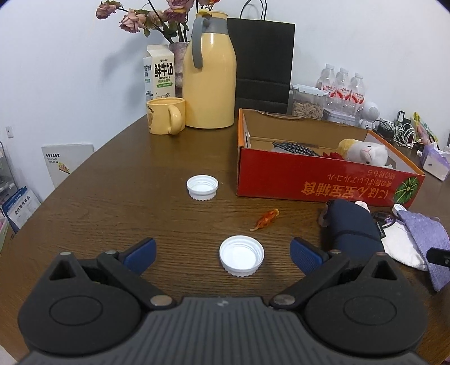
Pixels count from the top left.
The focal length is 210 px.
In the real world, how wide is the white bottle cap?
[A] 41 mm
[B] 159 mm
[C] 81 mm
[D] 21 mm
A

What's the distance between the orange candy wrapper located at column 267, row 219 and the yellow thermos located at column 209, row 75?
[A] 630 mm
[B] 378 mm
B

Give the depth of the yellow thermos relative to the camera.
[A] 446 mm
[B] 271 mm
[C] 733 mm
A

